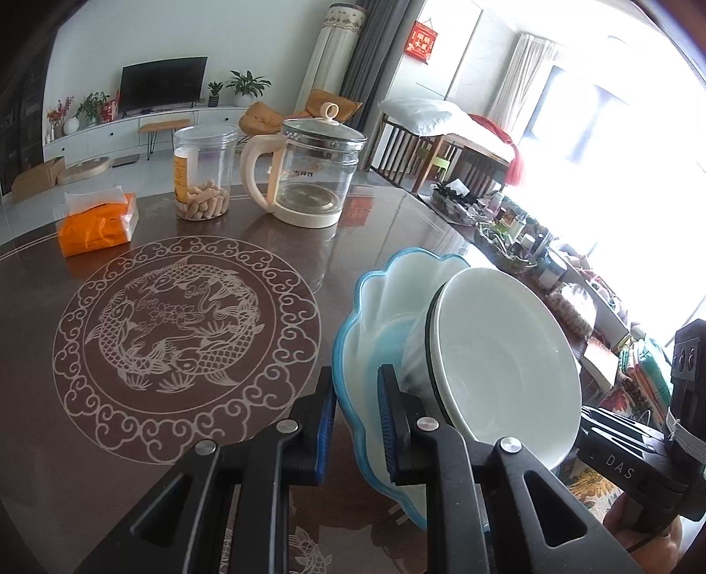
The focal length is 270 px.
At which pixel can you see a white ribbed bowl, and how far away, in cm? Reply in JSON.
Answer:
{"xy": [503, 367], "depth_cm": 14.4}

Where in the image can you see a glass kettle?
(309, 177)

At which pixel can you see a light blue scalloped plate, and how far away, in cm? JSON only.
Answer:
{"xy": [388, 309], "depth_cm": 15.2}

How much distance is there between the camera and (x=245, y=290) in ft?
1.081

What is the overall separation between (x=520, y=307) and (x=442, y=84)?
298.0 centimetres

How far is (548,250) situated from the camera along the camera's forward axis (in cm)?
80.5

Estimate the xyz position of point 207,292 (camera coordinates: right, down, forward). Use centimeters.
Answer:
(-18.9, -1.3, 30.6)

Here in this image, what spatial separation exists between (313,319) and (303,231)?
20.0 cm

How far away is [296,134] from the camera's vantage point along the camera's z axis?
1.179ft

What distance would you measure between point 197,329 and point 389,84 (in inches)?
98.98

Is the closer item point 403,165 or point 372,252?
point 372,252

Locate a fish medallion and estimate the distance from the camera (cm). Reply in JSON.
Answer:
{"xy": [185, 345], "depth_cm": 24.9}

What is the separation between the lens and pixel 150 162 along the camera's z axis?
5.191 ft

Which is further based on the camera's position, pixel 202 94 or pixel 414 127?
pixel 202 94

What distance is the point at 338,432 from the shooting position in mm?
240

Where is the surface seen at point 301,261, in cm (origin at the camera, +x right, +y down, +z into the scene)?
(-8.5, -6.4, 40.2)

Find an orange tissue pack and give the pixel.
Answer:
(97, 225)

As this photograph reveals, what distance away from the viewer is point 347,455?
0.226 metres

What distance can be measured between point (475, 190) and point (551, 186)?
38.26 inches

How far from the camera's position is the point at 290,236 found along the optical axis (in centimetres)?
43.8

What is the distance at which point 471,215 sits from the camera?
2.960 feet

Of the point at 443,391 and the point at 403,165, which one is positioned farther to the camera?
the point at 403,165
